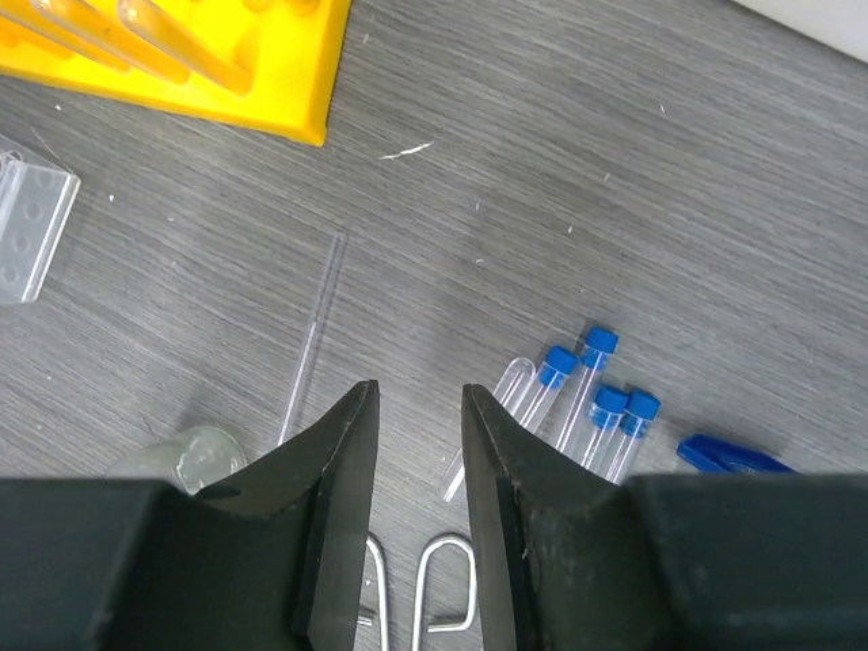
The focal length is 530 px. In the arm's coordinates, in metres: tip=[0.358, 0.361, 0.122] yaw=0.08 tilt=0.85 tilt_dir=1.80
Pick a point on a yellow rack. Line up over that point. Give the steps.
Yellow rack: pixel (251, 64)
Spot straight below the gripper: (461, 362)
Offset right in the image ≈ -0.093 m
Offset up in the image ≈ 0.137 m
Image right, in the arm's axes = (cos(yaw), sin(yaw)) = (cos(0.08), sin(0.08)) = (0.997, 0.080)
Image up, in the arm's axes = (-sin(yaw), cos(yaw)) = (-0.080, 0.997)
Move = offset right × image right + offset up × image up = -0.093 × (0.997, 0.080) + 0.137 × (-0.080, 0.997) = (-0.104, 0.129) m
Target = tip + move = (0.358, 0.361) + (-0.104, 0.129) = (0.254, 0.490) m
Distance to move = √((-0.104)² + 0.129²) = 0.166 m
Already lined up (within 0.02 m)? 0.166 ≥ 0.02, so no
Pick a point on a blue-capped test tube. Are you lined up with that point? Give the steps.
Blue-capped test tube: pixel (619, 457)
Spot straight below the gripper: (461, 362)
Offset right in the image ≈ 0.072 m
Offset up in the image ≈ -0.042 m
Image right, in the arm's axes = (cos(yaw), sin(yaw)) = (cos(0.08), sin(0.08)) = (0.997, 0.080)
Image up, in the arm's axes = (-sin(yaw), cos(yaw)) = (-0.080, 0.997)
Move = offset right × image right + offset up × image up = 0.072 × (0.997, 0.080) + (-0.042) × (-0.080, 0.997) = (0.075, -0.036) m
Target = tip + move = (0.358, 0.361) + (0.075, -0.036) = (0.433, 0.325) m
Distance to move = √(0.075² + (-0.036)²) = 0.083 m
Lined up (within 0.02 m)? 0.083 ≥ 0.02, so no
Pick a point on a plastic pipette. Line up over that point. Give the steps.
Plastic pipette: pixel (339, 243)
Spot straight below the gripper: (461, 362)
Offset right in the image ≈ -0.058 m
Offset up in the image ≈ 0.057 m
Image right, in the arm's axes = (cos(yaw), sin(yaw)) = (cos(0.08), sin(0.08)) = (0.997, 0.080)
Image up, in the arm's axes = (-sin(yaw), cos(yaw)) = (-0.080, 0.997)
Move = offset right × image right + offset up × image up = -0.058 × (0.997, 0.080) + 0.057 × (-0.080, 0.997) = (-0.062, 0.052) m
Target = tip + move = (0.358, 0.361) + (-0.062, 0.052) = (0.296, 0.413) m
Distance to move = √((-0.062)² + 0.052²) = 0.081 m
Already lined up (within 0.02 m)? 0.081 ≥ 0.02, so no
